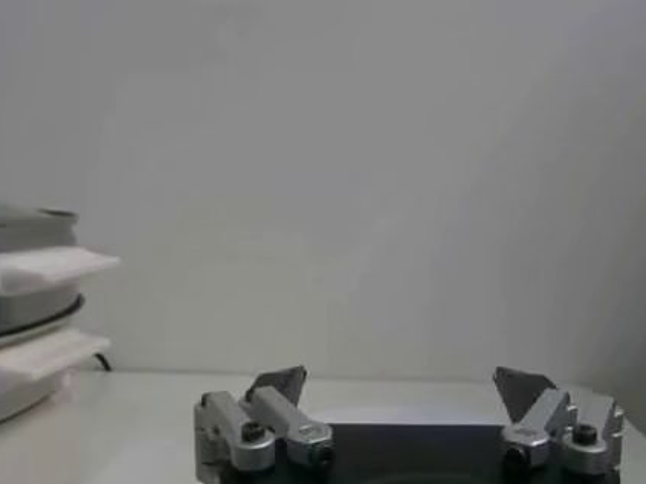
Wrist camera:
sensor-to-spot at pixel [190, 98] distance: 659 millimetres
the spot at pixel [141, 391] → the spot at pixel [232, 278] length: 174 millimetres
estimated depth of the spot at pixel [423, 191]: 639 millimetres
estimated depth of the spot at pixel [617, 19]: 595 millimetres
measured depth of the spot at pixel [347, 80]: 633 millimetres
